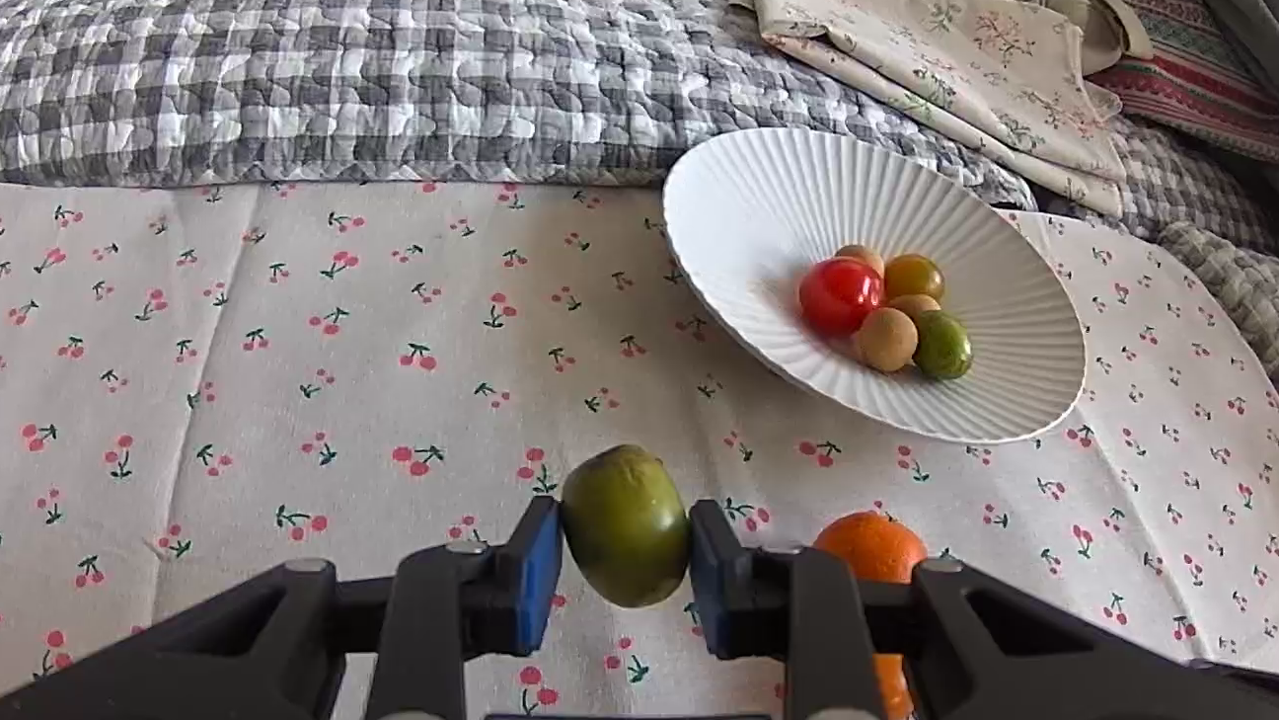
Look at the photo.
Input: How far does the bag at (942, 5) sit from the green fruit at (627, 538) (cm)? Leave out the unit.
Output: 59.4
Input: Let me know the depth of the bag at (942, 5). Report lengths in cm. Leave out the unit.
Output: 54.9
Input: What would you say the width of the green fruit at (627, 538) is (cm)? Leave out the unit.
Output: 2.5
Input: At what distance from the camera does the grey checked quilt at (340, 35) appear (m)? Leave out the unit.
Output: 0.347
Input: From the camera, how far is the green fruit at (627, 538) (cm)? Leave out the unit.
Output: 14.0
